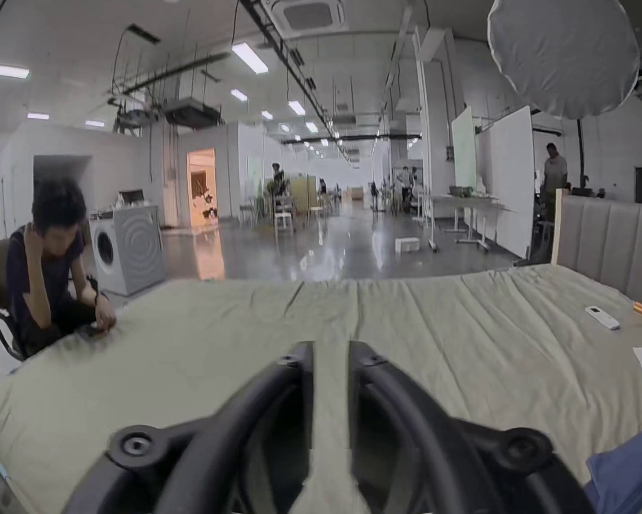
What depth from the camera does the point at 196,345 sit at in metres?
0.63

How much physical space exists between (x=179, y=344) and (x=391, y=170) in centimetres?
710.6

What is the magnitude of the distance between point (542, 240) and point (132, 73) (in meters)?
9.49

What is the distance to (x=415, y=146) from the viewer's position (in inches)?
260.13

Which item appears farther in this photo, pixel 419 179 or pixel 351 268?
pixel 419 179

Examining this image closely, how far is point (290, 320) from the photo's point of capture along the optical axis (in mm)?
767

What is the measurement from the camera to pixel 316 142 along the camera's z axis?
7.00 meters

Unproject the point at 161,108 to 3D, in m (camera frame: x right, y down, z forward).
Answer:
(-4.319, -3.809, 5.184)

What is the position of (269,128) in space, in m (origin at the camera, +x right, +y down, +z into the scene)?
(-1.657, -4.031, 7.298)

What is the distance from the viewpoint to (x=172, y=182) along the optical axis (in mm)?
6533

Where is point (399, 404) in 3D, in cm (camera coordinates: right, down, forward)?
(2.3, 4.5, 6.7)

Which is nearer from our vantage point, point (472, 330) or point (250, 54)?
point (472, 330)

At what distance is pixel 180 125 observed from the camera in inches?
230.80

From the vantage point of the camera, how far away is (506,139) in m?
2.44

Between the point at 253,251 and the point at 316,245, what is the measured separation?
0.99 meters

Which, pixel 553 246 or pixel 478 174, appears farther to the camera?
pixel 478 174

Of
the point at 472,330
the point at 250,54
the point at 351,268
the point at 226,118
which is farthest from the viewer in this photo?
the point at 226,118

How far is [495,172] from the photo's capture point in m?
2.95

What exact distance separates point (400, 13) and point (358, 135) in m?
3.82

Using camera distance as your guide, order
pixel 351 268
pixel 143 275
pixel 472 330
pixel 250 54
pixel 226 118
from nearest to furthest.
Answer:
pixel 472 330
pixel 143 275
pixel 351 268
pixel 250 54
pixel 226 118

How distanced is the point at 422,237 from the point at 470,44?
18.260 ft

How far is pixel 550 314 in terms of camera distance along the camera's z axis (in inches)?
22.58

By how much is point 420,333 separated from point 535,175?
2613 millimetres
